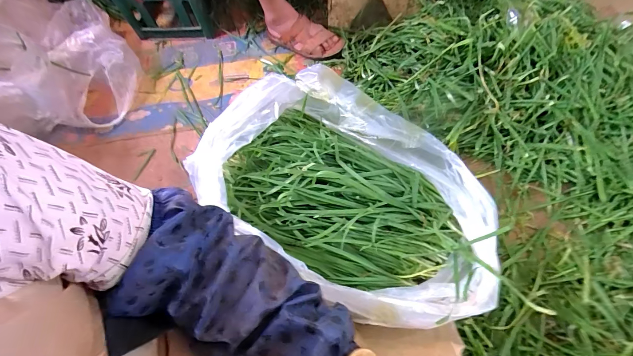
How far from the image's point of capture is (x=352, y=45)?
916 millimetres

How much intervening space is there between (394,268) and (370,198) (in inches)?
6.37

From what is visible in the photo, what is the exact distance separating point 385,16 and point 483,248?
80.1cm

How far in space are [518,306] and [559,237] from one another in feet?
0.64

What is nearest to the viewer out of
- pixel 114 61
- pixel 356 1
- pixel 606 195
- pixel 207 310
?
pixel 207 310

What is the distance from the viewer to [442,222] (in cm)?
58.8

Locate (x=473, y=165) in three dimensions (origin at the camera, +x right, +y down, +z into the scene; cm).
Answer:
(41.3, -3.3, 77.8)

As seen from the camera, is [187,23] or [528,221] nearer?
[528,221]

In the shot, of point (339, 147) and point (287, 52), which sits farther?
point (287, 52)

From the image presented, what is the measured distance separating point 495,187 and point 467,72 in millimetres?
288

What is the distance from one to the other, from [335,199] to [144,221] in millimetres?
369

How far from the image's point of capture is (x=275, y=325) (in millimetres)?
209

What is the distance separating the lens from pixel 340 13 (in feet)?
3.13

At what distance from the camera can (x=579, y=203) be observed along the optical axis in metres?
0.68

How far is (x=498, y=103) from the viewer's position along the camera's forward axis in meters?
0.70

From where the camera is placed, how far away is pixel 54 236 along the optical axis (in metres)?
0.17

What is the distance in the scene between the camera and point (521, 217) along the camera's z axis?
2.286 feet

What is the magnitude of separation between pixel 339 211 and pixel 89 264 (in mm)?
406

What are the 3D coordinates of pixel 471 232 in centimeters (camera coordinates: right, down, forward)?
(30.9, 10.9, 58.8)

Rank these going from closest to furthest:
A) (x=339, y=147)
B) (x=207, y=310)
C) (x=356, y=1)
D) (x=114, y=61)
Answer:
(x=207, y=310) < (x=339, y=147) < (x=114, y=61) < (x=356, y=1)

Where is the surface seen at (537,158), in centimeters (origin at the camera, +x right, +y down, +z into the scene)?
(53.0, -4.7, 70.9)

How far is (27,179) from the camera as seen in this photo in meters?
0.17

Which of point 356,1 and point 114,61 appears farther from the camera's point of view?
point 356,1
